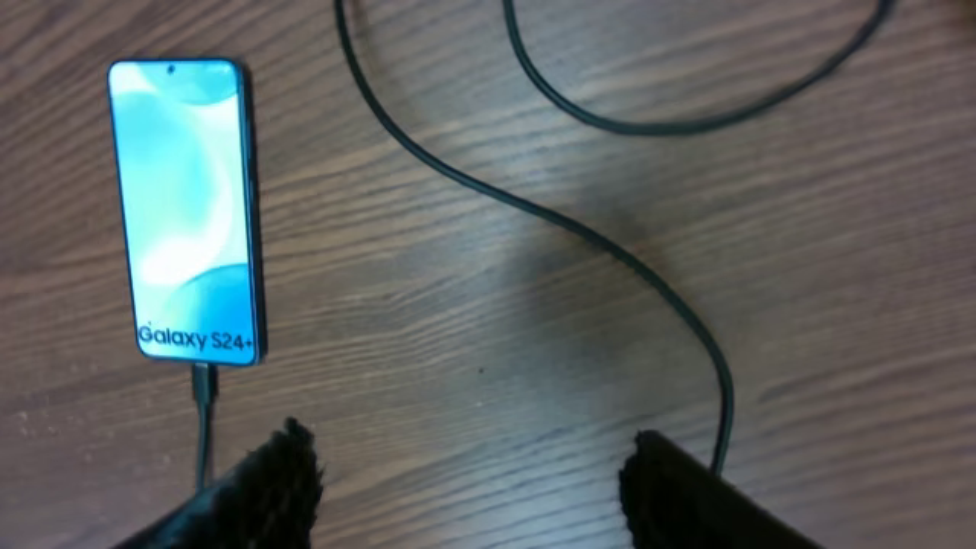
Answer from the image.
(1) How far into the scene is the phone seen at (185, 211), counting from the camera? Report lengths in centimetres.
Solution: Roughly 25.4 cm
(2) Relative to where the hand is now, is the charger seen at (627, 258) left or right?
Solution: Right
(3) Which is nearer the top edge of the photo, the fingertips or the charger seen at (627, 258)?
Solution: The charger seen at (627, 258)
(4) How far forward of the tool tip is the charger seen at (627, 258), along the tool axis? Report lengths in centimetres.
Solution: Roughly 14.0 cm
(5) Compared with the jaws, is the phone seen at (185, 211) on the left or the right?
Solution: Left
